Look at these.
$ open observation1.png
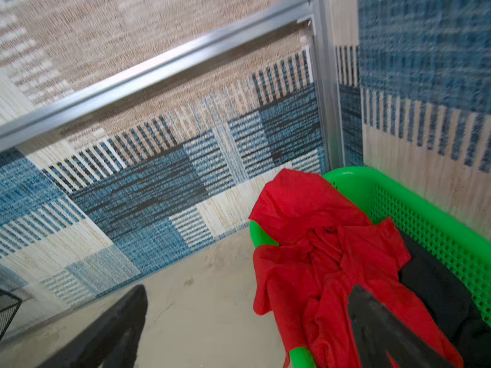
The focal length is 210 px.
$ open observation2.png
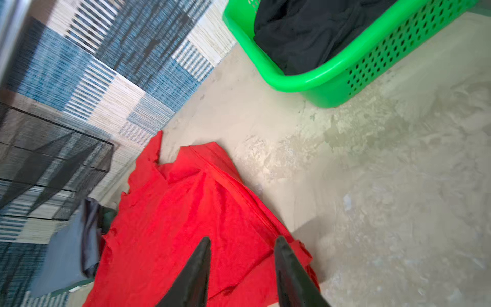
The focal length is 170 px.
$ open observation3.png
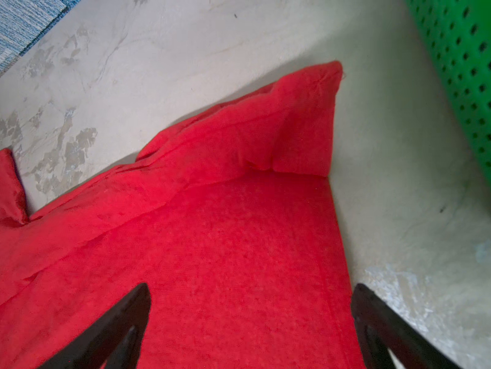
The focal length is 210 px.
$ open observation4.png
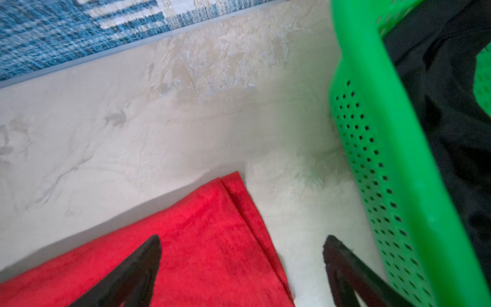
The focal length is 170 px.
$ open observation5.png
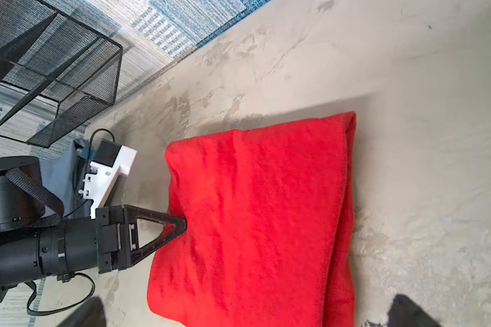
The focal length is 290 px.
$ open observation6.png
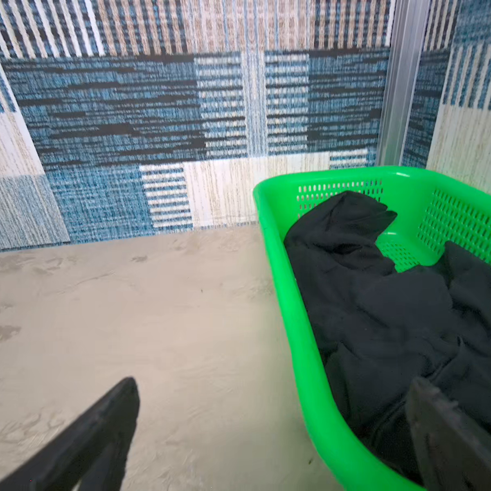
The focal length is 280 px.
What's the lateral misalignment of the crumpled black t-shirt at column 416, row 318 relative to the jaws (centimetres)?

11.9 cm right

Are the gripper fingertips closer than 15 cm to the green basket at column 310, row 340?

yep

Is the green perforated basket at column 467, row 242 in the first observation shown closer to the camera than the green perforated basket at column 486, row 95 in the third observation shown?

nope

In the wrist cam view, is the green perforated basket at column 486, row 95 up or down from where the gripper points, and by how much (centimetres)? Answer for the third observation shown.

8.0 cm up

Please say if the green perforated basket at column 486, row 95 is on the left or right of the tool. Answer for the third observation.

right

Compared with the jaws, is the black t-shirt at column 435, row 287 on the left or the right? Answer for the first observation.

right

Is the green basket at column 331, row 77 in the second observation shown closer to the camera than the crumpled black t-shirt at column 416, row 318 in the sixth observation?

yep

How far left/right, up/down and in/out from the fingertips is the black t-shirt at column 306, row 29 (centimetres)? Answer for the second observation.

9.2 cm right; 12.3 cm up; 22.4 cm forward

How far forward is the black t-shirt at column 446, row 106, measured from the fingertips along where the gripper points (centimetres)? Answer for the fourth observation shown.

~4.1 cm

